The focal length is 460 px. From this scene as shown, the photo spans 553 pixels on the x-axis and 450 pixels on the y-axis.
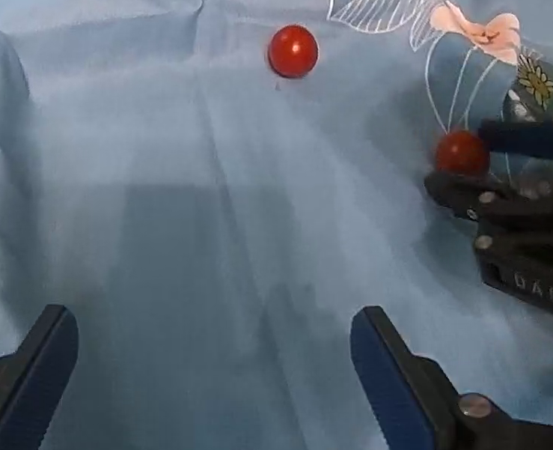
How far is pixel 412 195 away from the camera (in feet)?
0.743

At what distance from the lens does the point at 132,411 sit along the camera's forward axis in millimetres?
144

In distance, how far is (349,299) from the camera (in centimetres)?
18.9

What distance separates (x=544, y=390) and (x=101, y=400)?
0.188 m

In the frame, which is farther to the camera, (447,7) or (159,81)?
(447,7)

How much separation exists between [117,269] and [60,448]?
72mm

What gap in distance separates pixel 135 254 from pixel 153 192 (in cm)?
3.1

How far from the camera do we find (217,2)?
0.225 m

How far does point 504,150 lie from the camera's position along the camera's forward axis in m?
0.217

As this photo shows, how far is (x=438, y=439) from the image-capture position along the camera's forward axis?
7.2 centimetres

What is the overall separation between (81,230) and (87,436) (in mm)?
81

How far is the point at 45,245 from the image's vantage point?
164 mm

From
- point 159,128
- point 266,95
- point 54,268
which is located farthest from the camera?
point 266,95

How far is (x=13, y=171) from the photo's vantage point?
0.157m

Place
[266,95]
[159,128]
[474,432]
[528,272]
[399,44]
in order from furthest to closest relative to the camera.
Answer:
[399,44]
[266,95]
[159,128]
[528,272]
[474,432]

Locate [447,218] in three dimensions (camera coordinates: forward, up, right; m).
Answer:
(0.224, 0.002, 0.088)

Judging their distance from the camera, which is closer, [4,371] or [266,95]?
[4,371]

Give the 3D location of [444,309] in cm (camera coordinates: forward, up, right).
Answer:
(19.6, -3.9, 7.6)

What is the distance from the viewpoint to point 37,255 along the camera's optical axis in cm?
15.7

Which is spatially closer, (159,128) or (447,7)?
(159,128)

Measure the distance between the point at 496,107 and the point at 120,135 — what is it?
21.1cm

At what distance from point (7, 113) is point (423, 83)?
0.236m

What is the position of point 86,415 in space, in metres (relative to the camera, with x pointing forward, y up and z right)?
(0.137, -0.066, -0.063)
